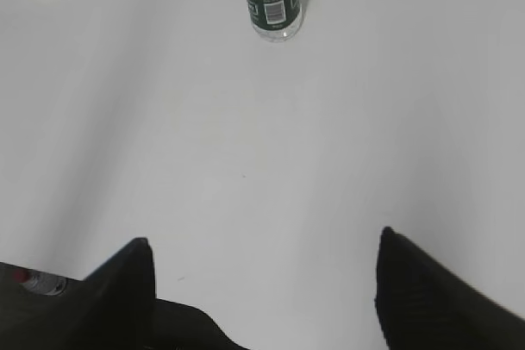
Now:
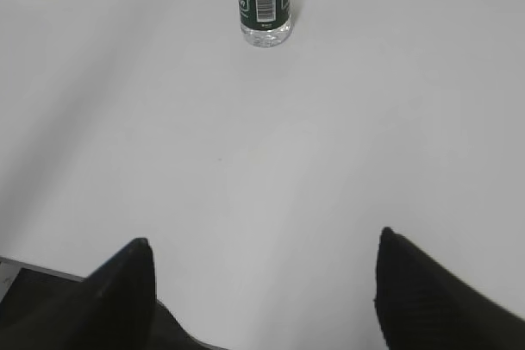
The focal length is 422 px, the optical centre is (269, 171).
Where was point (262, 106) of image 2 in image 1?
[278, 115]
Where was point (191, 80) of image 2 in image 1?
[210, 88]
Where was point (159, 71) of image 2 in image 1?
[179, 80]
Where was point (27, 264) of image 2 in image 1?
hidden
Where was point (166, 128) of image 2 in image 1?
[193, 144]
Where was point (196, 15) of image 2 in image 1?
[205, 6]
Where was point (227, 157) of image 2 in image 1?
[250, 173]
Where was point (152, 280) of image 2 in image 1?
on the gripper
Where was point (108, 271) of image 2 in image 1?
on the gripper
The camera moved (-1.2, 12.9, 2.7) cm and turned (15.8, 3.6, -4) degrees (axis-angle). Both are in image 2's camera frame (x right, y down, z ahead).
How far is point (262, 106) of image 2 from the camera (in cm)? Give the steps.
In image 1: (278, 115)
Lens distortion: small
Without the rotation = (278, 115) rotated by (-15.8, -3.6, 4) degrees = (251, 232)
Shift in y = 232 − 106 = 126 px
Pixels from centre = 232 − 171 = 61 px
Depth = (focal length × move down − pixels from centre × move ahead) ÷ shift = (422 × 12.9 − 61 × 2.7) ÷ 126 = (5443.8 − 164.7) ÷ 126 = 5279.1 ÷ 126 = 41.9 cm
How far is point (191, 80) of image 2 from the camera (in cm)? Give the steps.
In image 1: (210, 88)
Lens distortion: small
Without the rotation = (210, 88) rotated by (-15.8, -3.6, 4) degrees = (186, 200)
Shift in y = 200 − 80 = 120 px
Pixels from centre = 200 − 171 = 29 px
Depth = (focal length × move down − pixels from centre × move ahead) ÷ shift = (422 × 12.9 − 29 × 2.7) ÷ 120 = (5443.8 − 78.3) ÷ 120 = 5365.5 ÷ 120 = 44.7 cm
